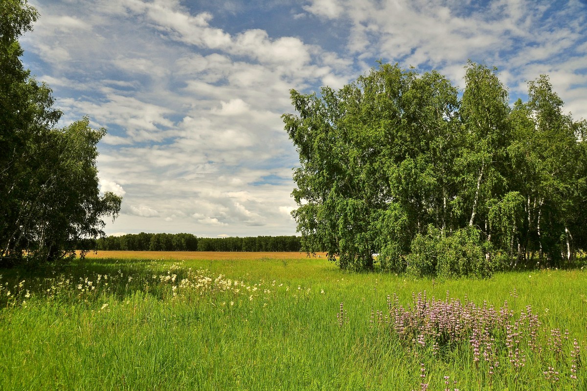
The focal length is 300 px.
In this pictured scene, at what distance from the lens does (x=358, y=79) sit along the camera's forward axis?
1041 inches

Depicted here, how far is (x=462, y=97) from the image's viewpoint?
67.3 feet

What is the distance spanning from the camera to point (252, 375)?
13.5ft

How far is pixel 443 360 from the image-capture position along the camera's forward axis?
5242mm

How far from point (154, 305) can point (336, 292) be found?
615cm

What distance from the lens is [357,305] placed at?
27.6 feet

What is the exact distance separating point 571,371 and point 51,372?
7260 millimetres

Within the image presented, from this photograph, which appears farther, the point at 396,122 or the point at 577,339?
the point at 396,122

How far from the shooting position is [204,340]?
5559 millimetres

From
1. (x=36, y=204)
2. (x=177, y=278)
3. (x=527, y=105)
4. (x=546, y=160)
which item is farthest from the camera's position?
(x=527, y=105)

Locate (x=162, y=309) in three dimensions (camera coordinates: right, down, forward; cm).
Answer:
(-327, 283, 756)

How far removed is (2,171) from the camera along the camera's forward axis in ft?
43.9

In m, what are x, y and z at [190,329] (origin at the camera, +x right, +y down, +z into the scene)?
(-2.08, 2.68, 6.09)

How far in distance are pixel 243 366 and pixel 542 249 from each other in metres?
28.6

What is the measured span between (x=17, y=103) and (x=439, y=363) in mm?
18280

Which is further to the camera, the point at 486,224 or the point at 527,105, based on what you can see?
the point at 527,105

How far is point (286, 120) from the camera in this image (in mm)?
25516

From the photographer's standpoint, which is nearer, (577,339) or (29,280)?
(577,339)

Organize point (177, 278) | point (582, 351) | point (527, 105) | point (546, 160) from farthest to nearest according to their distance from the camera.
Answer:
point (527, 105) > point (546, 160) > point (177, 278) > point (582, 351)

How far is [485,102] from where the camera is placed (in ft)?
62.8

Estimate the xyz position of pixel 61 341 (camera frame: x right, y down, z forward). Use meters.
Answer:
(-4.14, 2.60, 5.42)

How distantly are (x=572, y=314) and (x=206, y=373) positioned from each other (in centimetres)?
919

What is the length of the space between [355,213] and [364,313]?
1286 centimetres
